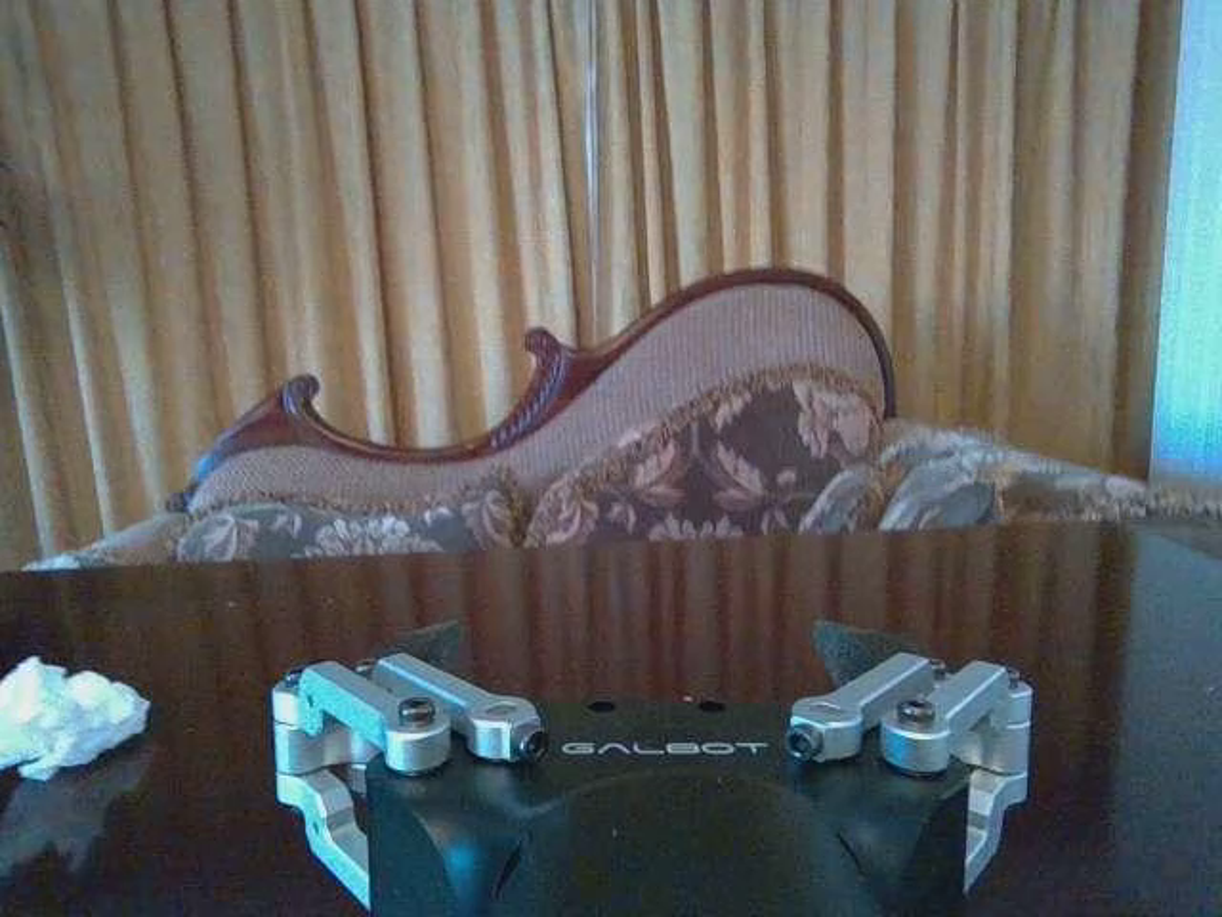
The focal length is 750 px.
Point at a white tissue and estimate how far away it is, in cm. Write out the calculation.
Position in the image: (62, 721)
Edge pixels: (56, 770), (80, 672)
Size in pixels = √((80 − 56)² + (770 − 672)²) = 101 px
Actual size ≈ 3.8 cm
Distance = focal length × actual size ÷ size in pixels = 750 × 3.8 ÷ 101 = 28.2 cm
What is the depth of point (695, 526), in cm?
143.3
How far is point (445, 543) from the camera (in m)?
1.491
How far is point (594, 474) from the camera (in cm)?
150.0
